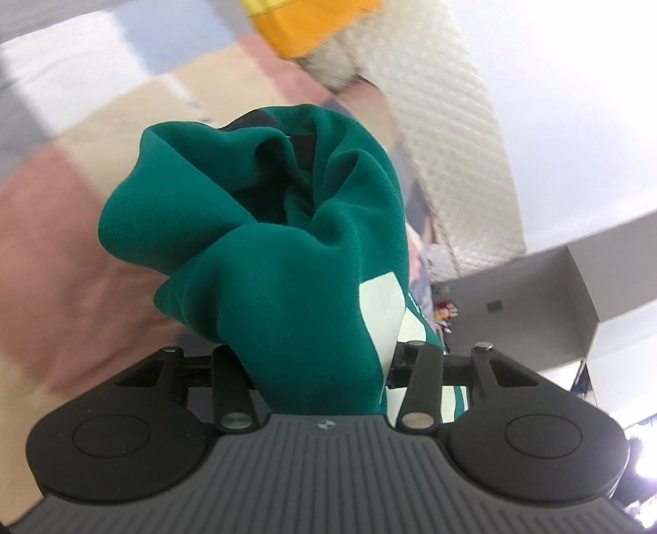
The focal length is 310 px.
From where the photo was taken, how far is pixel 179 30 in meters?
0.378

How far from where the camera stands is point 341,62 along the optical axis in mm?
847

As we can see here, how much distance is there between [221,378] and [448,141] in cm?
111.9

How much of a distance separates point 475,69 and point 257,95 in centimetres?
76.2

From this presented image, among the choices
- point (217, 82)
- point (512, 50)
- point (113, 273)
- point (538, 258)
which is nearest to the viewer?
point (113, 273)

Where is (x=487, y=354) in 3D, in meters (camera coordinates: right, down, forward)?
(0.053, 0.032, 0.090)

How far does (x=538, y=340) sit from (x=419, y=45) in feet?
4.928

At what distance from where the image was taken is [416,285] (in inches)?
38.27

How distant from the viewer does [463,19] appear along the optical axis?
0.730 metres

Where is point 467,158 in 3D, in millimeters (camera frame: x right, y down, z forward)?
(515, -371, 1028)

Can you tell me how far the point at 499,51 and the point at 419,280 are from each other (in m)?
0.880

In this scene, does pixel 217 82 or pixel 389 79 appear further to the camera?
pixel 389 79

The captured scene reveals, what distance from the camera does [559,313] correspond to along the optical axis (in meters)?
1.343

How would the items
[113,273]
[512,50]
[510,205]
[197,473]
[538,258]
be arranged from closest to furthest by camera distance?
1. [197,473]
2. [113,273]
3. [512,50]
4. [510,205]
5. [538,258]

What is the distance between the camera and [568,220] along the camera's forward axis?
1182 millimetres

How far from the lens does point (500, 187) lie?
1081 mm

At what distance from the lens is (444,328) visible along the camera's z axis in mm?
1662

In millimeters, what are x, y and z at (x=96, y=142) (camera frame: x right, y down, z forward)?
(-247, -123, 241)

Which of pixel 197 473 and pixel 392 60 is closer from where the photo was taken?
pixel 197 473

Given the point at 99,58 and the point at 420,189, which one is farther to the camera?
the point at 420,189

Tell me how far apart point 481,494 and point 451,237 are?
4.351 feet

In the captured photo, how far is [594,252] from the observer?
1068 millimetres
